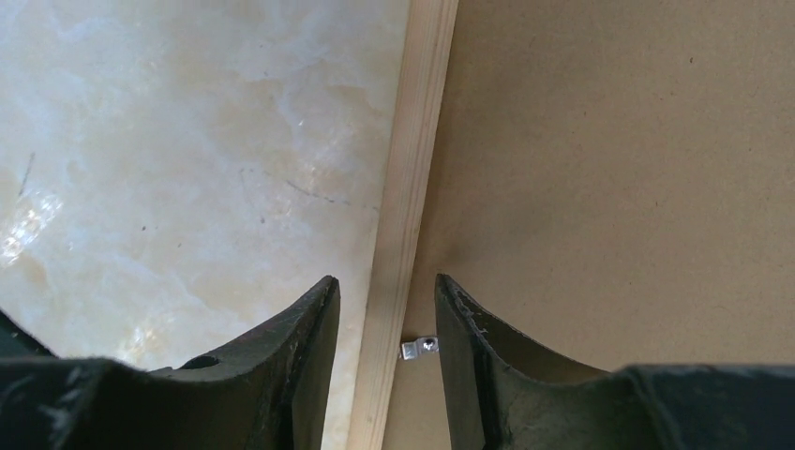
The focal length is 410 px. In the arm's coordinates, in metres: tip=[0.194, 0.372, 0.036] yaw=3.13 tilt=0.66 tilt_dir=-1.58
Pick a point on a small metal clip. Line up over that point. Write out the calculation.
Small metal clip: pixel (423, 346)
Where the gripper would land: (388, 267)
Gap right in the picture ≈ 0.015 m
Gap up in the picture ≈ -0.037 m
Picture right, in the arm's axes = (cos(yaw), sin(yaw)) = (cos(3.13), sin(3.13)) = (-1.000, 0.012)
Picture up, in the arm's axes = (-sin(yaw), cos(yaw)) = (-0.012, -1.000)
Move = gap right × picture right + gap up × picture up = 0.015 × (-1.000, 0.012) + (-0.037) × (-0.012, -1.000) = (-0.015, 0.037) m
Target = tip + move = (0.194, 0.372) + (-0.015, 0.037) = (0.179, 0.409) m
Distance to move = √((-0.015)² + 0.037²) = 0.040 m
Already lined up (within 0.02 m)? 0.040 ≥ 0.02, so no
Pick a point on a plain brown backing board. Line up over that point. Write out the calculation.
Plain brown backing board: pixel (608, 216)
Where the gripper would land: (388, 267)
Gap right in the picture ≈ 0.089 m
Gap up in the picture ≈ 0.022 m
Picture right, in the arm's axes = (cos(yaw), sin(yaw)) = (cos(3.13), sin(3.13)) = (-1.000, 0.012)
Picture up, in the arm's axes = (-sin(yaw), cos(yaw)) = (-0.012, -1.000)
Move = gap right × picture right + gap up × picture up = 0.089 × (-1.000, 0.012) + 0.022 × (-0.012, -1.000) = (-0.089, -0.021) m
Target = tip + move = (0.194, 0.372) + (-0.089, -0.021) = (0.105, 0.351) m
Distance to move = √((-0.089)² + (-0.021)²) = 0.091 m
Already lined up (within 0.02 m)? 0.091 ≥ 0.02, so no
